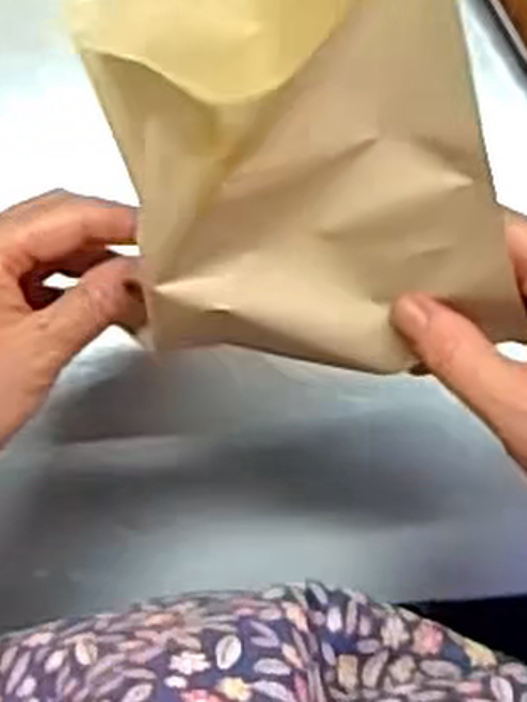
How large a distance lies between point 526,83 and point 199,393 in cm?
23.0

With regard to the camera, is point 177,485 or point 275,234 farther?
point 177,485

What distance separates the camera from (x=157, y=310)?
1.357 ft

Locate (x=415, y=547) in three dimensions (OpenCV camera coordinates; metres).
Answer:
(0.090, 0.118, 0.751)

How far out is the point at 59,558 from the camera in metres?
0.637

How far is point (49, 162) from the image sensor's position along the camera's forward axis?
0.624 m

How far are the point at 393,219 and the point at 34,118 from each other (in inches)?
11.03

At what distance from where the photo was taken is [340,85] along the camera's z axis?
0.367 meters

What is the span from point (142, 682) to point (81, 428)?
0.353m

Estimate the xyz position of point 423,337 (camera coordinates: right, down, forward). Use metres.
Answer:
(0.054, -0.005, 0.422)

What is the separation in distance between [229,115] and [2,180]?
30.9cm

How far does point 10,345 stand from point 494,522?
40.1 centimetres

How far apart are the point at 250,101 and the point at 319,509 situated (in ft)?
1.216

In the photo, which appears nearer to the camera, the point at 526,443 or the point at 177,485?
the point at 526,443

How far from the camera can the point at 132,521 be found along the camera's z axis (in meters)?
0.653

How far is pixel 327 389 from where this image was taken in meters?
0.663

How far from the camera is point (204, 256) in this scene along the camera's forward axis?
39.5 cm

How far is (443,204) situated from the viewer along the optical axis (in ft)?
1.305

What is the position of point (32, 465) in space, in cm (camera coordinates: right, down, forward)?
(-11.7, 5.8, 62.5)

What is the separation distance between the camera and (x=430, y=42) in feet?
1.202
